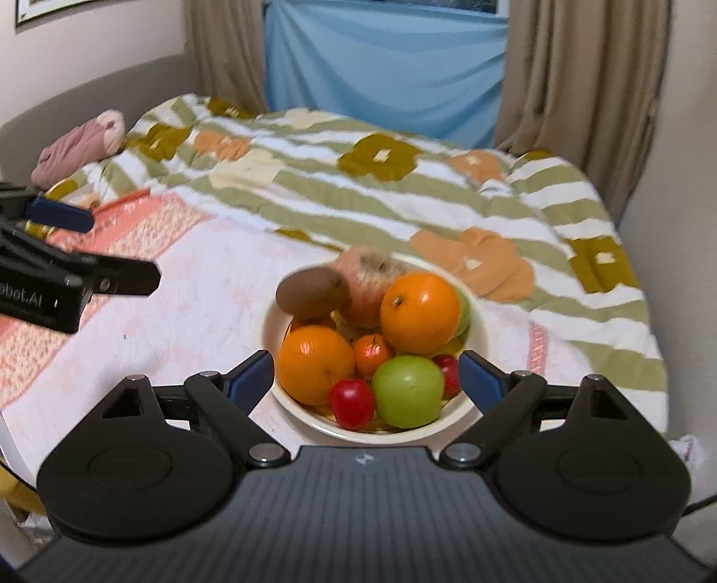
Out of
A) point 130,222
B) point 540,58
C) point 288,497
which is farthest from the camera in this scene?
point 540,58

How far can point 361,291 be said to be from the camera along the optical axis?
10.47 inches

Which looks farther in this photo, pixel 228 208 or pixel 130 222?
pixel 228 208

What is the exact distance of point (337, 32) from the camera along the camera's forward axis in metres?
1.236

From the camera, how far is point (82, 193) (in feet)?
2.319

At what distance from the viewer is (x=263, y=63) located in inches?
52.79

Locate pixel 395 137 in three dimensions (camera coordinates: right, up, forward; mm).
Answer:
(107, 454, 1026)

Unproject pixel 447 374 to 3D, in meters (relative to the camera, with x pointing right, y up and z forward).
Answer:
(0.065, -0.075, 0.243)

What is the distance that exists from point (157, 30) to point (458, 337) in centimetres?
186.1

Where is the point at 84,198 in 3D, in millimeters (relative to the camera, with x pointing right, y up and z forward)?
(-819, 228, 710)

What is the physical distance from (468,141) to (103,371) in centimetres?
151.1

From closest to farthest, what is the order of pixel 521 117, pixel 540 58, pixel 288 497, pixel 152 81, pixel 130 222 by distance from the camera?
pixel 288 497 < pixel 130 222 < pixel 540 58 < pixel 521 117 < pixel 152 81

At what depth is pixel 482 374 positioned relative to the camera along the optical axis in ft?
0.369

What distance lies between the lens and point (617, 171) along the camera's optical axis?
1.001 meters

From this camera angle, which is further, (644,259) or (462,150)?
(462,150)

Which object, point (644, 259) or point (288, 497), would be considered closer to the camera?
point (288, 497)

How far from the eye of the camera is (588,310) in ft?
1.847

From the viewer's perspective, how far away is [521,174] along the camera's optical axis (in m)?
1.012

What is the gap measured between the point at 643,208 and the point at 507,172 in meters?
0.567

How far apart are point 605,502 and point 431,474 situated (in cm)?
3.3

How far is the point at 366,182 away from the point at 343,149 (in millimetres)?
222

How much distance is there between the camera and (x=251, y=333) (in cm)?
30.1

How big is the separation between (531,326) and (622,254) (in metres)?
0.621
